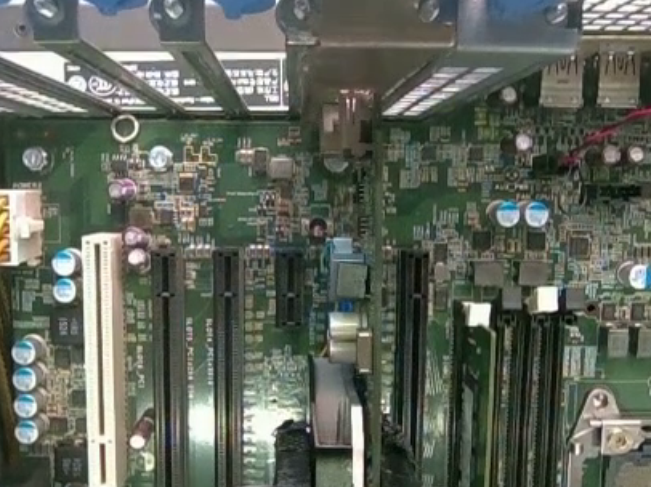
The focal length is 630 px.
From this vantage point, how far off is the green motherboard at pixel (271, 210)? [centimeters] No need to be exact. I'd estimate 21 cm.
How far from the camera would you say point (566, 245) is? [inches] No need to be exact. Estimated at 9 in.
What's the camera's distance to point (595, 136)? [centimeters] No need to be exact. 18 cm, roughly.
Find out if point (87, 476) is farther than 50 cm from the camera nope
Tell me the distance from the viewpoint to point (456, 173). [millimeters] It's roughly 213 mm from the lens.
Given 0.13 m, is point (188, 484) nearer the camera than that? nope
